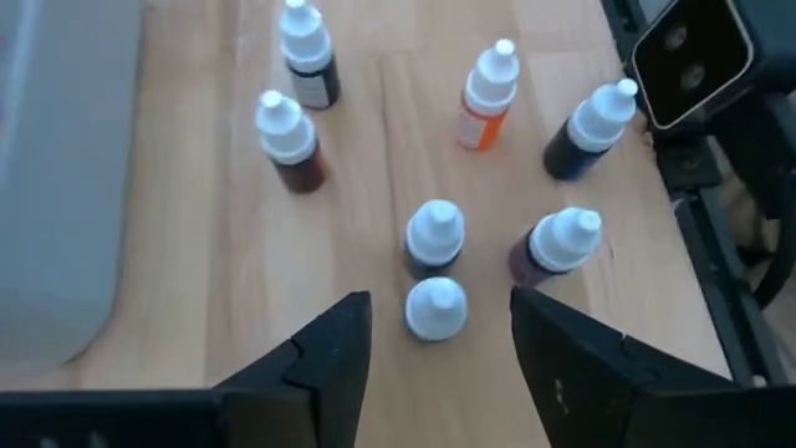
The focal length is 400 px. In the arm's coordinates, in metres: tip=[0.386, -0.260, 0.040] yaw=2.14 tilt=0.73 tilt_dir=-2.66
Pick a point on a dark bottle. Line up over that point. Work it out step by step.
Dark bottle: at (590, 132)
Going straight down, the gripper lands at: (438, 298)
Offset right in the image: about 0.054 m
Offset up in the image: about 0.057 m
Image right, in the arm's axes = (cos(yaw), sin(yaw)) = (cos(2.14), sin(2.14)) = (-0.539, 0.842)
Image up, in the arm's axes = (-sin(yaw), cos(yaw)) = (-0.842, -0.539)
Move = offset right * image right + offset up * image up = 0.054 * (-0.539, 0.842) + 0.057 * (-0.842, -0.539) = (-0.077, 0.015) m
Target = tip + move = (0.386, -0.260) + (-0.077, 0.015) = (0.309, -0.245) m
Distance to move = sqrt((-0.077)^2 + 0.015^2) = 0.078 m
Lined up before the move (within 0.02 m)? 0.078 >= 0.02, so no
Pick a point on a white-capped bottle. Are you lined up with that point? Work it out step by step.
White-capped bottle: at (490, 87)
Going straight down, the gripper lands at: (438, 298)
Offset right in the image: about 0.021 m
Offset up in the image: about 0.071 m
Image right, in the arm's axes = (cos(yaw), sin(yaw)) = (cos(2.14), sin(2.14)) = (-0.539, 0.842)
Image up, in the arm's axes = (-sin(yaw), cos(yaw)) = (-0.842, -0.539)
Move = offset right * image right + offset up * image up = 0.021 * (-0.539, 0.842) + 0.071 * (-0.842, -0.539) = (-0.071, -0.021) m
Target = tip + move = (0.386, -0.260) + (-0.071, -0.021) = (0.315, -0.281) m
Distance to move = sqrt((-0.071)^2 + (-0.021)^2) = 0.074 m
Lined up (within 0.02 m)? 0.074 >= 0.02, so no
